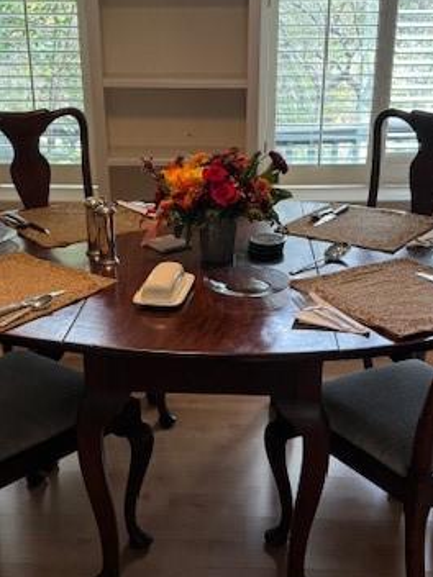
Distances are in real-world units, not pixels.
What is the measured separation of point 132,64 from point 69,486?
1.91 meters

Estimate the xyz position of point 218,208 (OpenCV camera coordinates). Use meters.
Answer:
(0.01, -0.18, 1.59)

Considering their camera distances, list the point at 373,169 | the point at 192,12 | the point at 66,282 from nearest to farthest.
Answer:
the point at 66,282 → the point at 373,169 → the point at 192,12

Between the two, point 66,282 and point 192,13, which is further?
point 192,13

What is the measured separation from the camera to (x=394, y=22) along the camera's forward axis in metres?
3.08

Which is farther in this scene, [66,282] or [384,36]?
[384,36]

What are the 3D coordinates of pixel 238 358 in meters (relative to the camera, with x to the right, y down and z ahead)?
(0.04, 0.13, 1.33)

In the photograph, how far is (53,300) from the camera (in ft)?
5.06

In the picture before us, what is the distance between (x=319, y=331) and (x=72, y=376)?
2.28 ft

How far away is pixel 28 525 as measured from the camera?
1.94 m

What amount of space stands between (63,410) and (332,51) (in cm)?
217

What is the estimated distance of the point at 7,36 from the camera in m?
3.14

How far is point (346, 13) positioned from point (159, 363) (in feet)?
7.38

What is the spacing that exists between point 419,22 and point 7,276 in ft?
7.50

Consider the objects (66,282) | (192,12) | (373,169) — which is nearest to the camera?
(66,282)

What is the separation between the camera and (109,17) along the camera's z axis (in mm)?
3054

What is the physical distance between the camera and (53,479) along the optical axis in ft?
7.00

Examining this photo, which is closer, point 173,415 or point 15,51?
point 173,415

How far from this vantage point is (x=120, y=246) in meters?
1.91

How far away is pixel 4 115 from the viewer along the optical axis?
2373 millimetres

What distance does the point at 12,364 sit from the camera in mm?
1809

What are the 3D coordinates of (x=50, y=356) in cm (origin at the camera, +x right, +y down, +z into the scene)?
(-50, 21, 208)

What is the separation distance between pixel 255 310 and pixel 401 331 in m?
0.31
